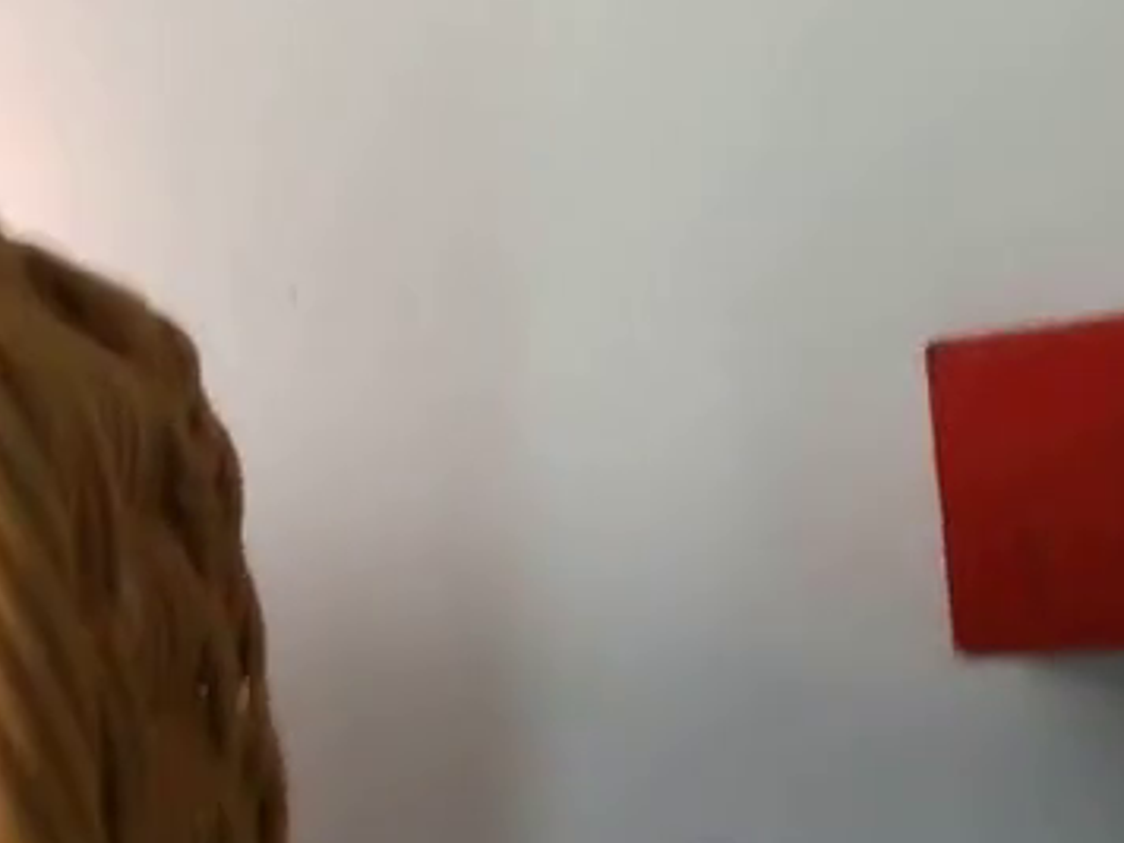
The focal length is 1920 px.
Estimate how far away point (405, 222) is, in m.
0.38
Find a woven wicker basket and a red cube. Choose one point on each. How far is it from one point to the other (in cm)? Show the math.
Woven wicker basket: pixel (33, 740), depth ≈ 19.7 cm
Red cube: pixel (1106, 475), depth ≈ 28.5 cm
Difference across the image ≈ 12.4 cm
Depth difference = 28.5 - 19.7 = 8.8 cm
Total distance = sqrt(difference across the image^2 + depth difference^2) = sqrt(12.4^2 + 8.8^2) = 15.2 cm
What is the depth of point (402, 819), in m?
0.36
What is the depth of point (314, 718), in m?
0.37
